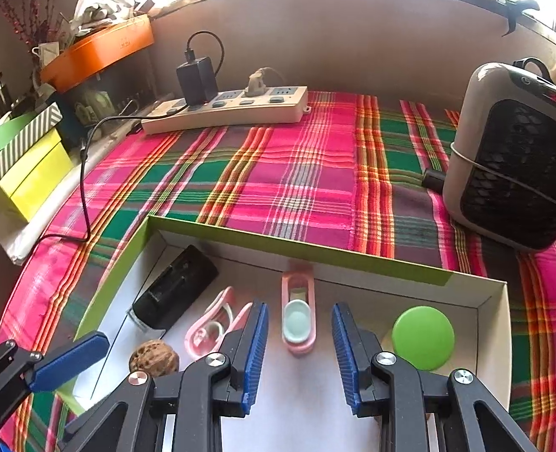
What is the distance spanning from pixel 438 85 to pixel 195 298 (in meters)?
0.461

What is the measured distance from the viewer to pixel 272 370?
12.8cm

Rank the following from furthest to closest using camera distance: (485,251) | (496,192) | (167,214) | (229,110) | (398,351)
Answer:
(229,110) → (167,214) → (485,251) → (496,192) → (398,351)

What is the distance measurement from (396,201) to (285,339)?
145 mm

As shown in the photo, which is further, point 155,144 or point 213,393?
point 155,144

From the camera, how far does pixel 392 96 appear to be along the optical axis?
0.352 metres

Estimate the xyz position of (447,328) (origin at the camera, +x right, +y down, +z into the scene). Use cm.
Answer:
(8.1, 4.8, 9.9)

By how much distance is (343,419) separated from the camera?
0.105 metres

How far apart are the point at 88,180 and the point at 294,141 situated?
307 millimetres

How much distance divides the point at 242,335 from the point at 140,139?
0.387 m

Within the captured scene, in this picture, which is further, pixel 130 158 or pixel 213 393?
pixel 130 158

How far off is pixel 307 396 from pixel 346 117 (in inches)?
12.04

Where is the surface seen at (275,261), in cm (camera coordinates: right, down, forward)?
(-0.2, 2.2, 16.0)

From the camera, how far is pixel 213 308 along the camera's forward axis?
0.139m

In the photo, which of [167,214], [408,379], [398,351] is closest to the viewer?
[408,379]

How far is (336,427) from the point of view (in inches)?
4.03

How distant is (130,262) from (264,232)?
102 mm

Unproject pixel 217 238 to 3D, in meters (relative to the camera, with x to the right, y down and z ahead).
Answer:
(-0.039, 0.008, 0.164)

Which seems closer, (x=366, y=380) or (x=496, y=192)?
(x=366, y=380)

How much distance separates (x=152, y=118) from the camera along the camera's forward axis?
350mm

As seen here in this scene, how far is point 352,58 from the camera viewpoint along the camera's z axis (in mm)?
363

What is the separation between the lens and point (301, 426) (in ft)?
0.347

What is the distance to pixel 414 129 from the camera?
0.279 m
